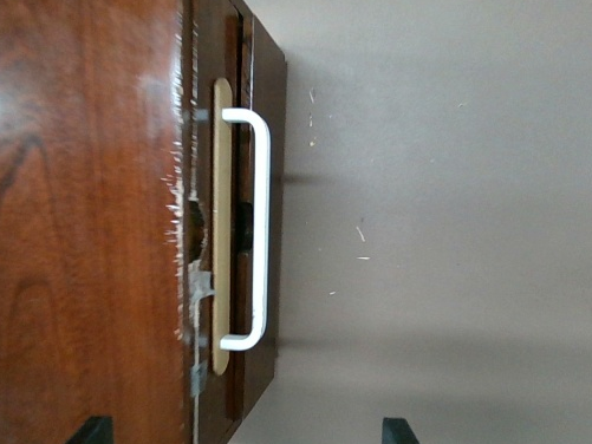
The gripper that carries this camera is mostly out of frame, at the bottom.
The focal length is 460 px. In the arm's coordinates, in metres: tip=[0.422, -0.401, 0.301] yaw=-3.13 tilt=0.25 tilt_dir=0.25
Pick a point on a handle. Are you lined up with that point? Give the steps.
Handle: at (231, 115)
Spot straight below the gripper: (341, 272)
Error right in the image: about -0.055 m
Error up in the image: about 0.135 m
Image right, in the arm's axes = (cos(yaw), sin(yaw)) = (cos(-3.13), sin(-3.13)) = (-1.000, -0.012)
Image up, in the arm's axes = (-sin(yaw), cos(yaw)) = (0.012, -1.000)
Move = error right * image right + error up * image up = -0.055 * (-1.000, -0.012) + 0.135 * (0.012, -1.000) = (0.057, -0.134) m
Target = tip + move = (0.422, -0.401) + (0.057, -0.134) = (0.479, -0.535) m
Distance to move = sqrt(0.057^2 + (-0.134)^2) = 0.146 m
Lined up (within 0.02 m)? 0.146 >= 0.02, so no
